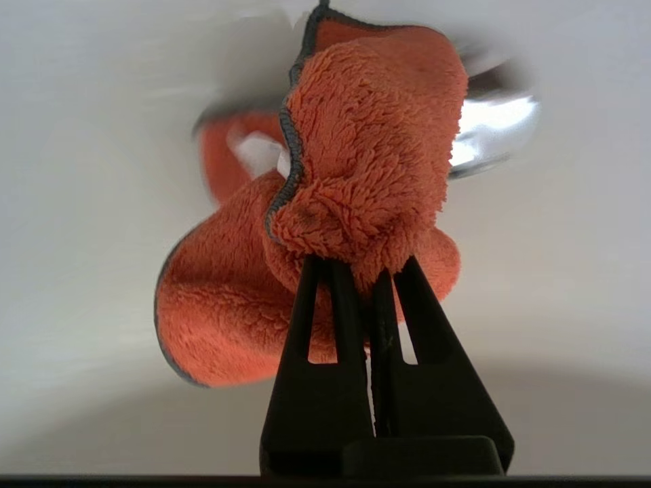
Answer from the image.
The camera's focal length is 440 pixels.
Which one is less deep in the scene, pixel x=153, y=57 or pixel x=209, y=297?
pixel x=209, y=297

So how far away from us is pixel x=184, y=46 in this picture (cm)? Number only.
23.7

How far back from the lens is pixel x=5, y=279 (cm)? Number only.
23.8

How far does the camera sit from pixel x=185, y=89 (cm)? Number only.
24.3

dist pixel x=185, y=89 to pixel x=184, y=46 (cm)? Number only.
2.2

Are the camera and pixel x=97, y=139 separated by more than 50 centimetres? Reply YES or NO.
NO

Can you tell if pixel x=126, y=294 is more than 60 centimetres away from the camera? Reply YES or NO.
NO

